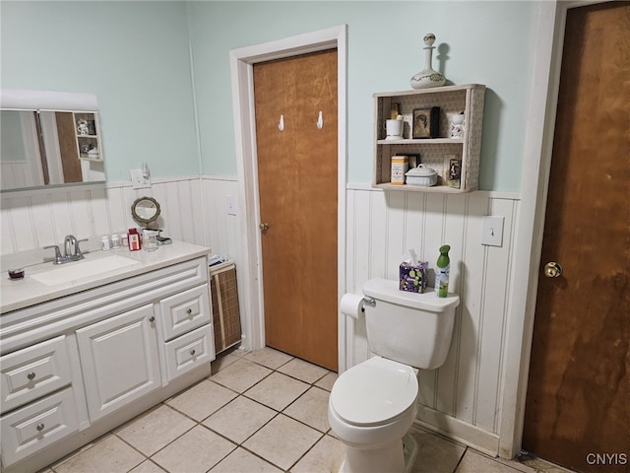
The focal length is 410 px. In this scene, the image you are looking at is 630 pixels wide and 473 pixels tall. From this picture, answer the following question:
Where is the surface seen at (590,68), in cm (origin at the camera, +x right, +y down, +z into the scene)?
(103, -63, 151)

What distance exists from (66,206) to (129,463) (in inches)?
53.7

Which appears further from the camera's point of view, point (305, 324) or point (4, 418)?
point (305, 324)

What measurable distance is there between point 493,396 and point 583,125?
1.23 meters

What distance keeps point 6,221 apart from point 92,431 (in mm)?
1124

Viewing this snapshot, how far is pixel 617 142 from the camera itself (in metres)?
1.50

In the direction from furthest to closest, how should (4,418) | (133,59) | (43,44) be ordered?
(133,59) → (43,44) → (4,418)

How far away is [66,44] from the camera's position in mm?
2135

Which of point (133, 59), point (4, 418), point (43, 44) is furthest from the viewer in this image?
point (133, 59)

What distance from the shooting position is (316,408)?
226cm

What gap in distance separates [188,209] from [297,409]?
4.99ft

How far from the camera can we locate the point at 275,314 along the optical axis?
9.29 ft

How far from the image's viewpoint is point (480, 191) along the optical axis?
174 centimetres

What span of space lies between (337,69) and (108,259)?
1.64 meters

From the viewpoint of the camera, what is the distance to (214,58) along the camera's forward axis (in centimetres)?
259

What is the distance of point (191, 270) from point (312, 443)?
113 centimetres

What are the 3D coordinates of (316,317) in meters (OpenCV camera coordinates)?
(0.01, 0.52, 2.59)

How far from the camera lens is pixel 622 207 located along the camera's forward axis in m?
1.53

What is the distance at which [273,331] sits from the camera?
2.88m

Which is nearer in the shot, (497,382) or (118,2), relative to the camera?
(497,382)

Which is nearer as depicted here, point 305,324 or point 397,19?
point 397,19

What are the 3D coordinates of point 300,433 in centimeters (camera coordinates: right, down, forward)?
(-7, 100, 208)

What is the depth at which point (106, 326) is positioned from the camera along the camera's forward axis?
195 cm
